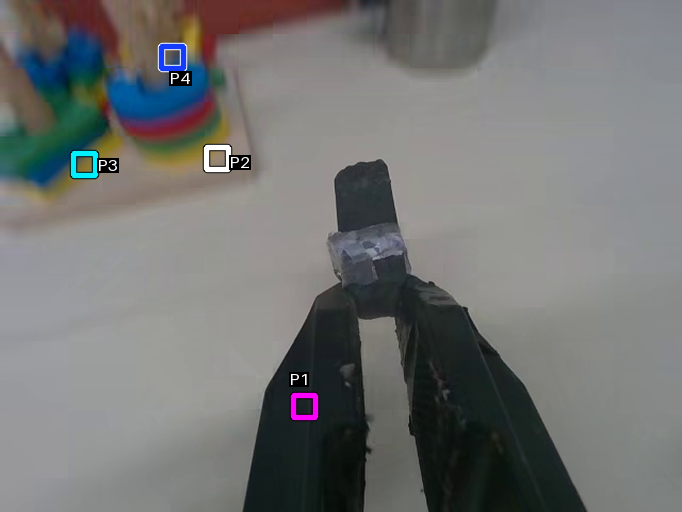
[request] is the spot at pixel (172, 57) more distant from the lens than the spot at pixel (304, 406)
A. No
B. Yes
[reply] B.
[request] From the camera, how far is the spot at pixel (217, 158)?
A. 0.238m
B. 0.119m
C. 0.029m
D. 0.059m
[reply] A.
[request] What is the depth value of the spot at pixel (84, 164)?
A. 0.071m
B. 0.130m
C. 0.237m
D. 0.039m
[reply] C.
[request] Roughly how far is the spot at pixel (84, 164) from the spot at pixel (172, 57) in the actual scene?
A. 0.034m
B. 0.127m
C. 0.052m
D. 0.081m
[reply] D.
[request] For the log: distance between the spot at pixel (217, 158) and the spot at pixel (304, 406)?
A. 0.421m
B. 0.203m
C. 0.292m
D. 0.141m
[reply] B.
